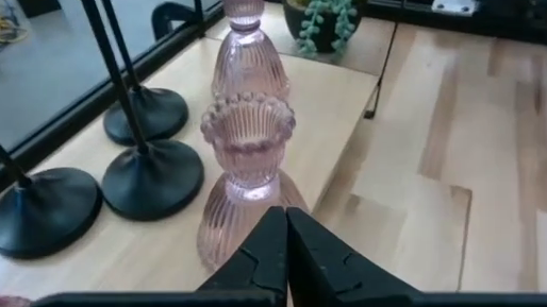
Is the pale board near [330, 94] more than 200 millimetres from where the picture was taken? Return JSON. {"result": true}
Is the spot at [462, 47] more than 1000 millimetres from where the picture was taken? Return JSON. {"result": false}
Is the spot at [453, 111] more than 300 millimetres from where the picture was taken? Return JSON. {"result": true}
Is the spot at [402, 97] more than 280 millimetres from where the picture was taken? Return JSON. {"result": true}
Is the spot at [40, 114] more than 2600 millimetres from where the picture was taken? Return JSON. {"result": false}
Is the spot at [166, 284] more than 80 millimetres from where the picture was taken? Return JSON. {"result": true}
